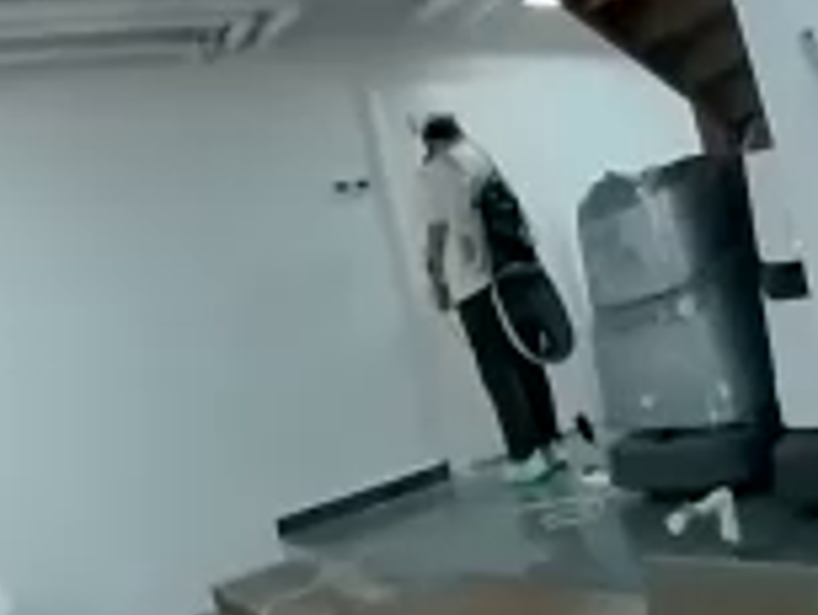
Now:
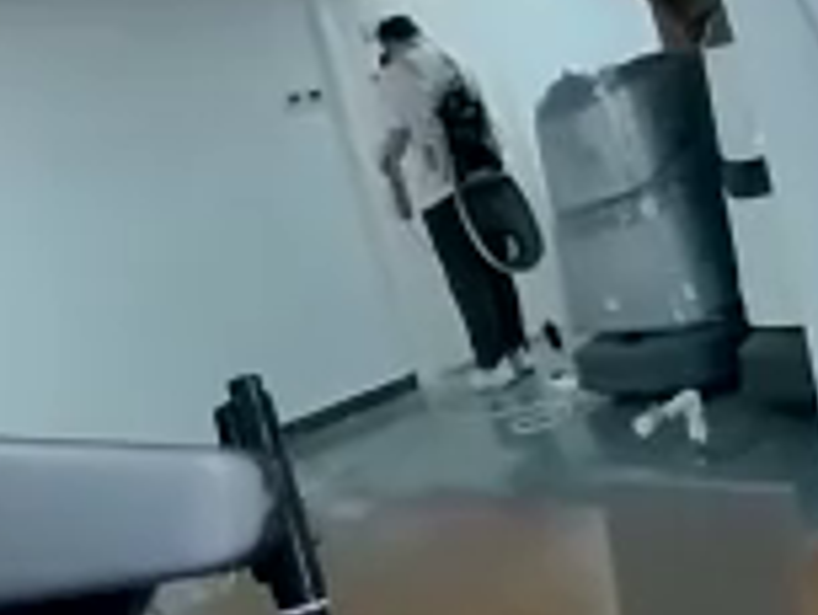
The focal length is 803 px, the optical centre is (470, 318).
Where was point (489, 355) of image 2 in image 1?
[521, 447]
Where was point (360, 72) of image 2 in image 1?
[406, 165]
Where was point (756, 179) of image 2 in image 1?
[793, 281]
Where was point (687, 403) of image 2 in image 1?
[719, 502]
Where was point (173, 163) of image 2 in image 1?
[221, 243]
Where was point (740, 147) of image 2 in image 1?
[778, 249]
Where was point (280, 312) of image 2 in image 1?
[316, 395]
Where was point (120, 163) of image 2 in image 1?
[169, 240]
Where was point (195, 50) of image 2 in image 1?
[248, 135]
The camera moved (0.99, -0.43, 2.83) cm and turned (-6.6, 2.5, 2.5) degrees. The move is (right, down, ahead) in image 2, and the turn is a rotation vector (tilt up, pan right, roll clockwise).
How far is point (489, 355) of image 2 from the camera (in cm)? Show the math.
Match in image 1: (521, 447)
Lens distortion: small
Without the rotation = (521, 447) rotated by (6.6, -2.5, -2.5) degrees = (489, 352)
Disparity in y = 352 - 355 = -3 px, too small to triangulate
Depth by eye ≈ 351.0 cm
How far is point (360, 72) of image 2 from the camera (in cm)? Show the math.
Match in image 1: (406, 165)
Lens distortion: small
Without the rotation = (406, 165) rotated by (6.6, -2.5, -2.5) degrees = (359, 69)
Disparity in y = 69 - 72 = -3 px, too small to triangulate
Depth by eye ≈ 388.5 cm
